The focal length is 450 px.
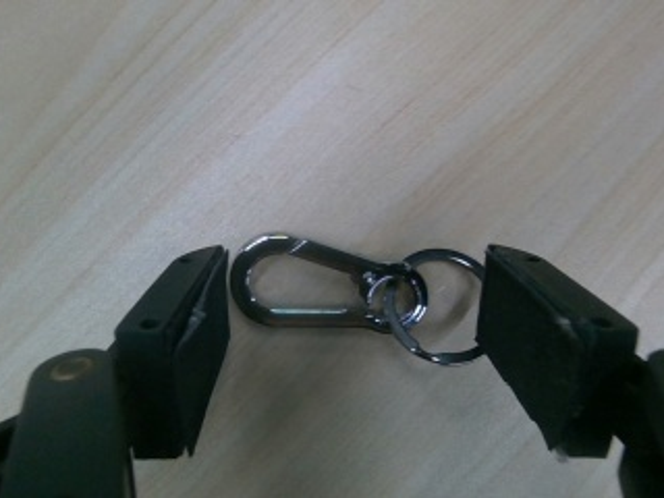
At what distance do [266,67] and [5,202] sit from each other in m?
0.075

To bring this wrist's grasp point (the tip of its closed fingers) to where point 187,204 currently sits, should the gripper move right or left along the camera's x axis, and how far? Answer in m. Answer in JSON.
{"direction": "left", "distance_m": 0.041}

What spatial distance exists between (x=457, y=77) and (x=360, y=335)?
0.248 feet

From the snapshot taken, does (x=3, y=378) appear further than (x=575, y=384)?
Yes

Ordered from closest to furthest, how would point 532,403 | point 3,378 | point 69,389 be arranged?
point 69,389 → point 532,403 → point 3,378

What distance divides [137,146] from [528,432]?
127 mm

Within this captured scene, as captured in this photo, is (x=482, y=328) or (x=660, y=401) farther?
(x=482, y=328)

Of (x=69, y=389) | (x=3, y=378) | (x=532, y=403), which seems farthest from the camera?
(x=3, y=378)

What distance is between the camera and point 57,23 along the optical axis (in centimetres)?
11.3

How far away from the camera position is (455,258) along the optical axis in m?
0.120

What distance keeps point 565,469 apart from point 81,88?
0.530 feet

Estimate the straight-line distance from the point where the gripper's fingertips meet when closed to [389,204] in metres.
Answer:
0.023

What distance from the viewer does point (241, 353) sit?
0.113 metres

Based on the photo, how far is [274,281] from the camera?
0.379 ft

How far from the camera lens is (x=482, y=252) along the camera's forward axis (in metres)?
0.123

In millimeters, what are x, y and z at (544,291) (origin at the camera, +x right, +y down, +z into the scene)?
(36, 7, 78)

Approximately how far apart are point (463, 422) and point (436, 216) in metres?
0.054

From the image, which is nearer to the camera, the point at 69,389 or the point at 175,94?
the point at 69,389

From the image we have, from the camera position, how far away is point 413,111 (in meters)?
0.124

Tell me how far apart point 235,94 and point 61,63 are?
0.045 m

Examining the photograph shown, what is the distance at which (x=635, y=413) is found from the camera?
2.63 inches

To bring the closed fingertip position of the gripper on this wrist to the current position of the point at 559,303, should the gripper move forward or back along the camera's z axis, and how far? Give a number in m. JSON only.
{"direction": "back", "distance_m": 0.039}

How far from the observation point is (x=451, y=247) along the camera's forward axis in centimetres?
12.2

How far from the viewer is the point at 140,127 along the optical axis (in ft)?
0.374

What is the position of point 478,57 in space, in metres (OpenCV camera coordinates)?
(0.041, -0.054, 0.127)

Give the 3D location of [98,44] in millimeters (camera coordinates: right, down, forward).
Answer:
(-61, -53, 114)

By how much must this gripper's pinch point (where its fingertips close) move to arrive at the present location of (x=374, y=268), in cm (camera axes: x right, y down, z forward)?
(0.6, -0.3, 0.1)
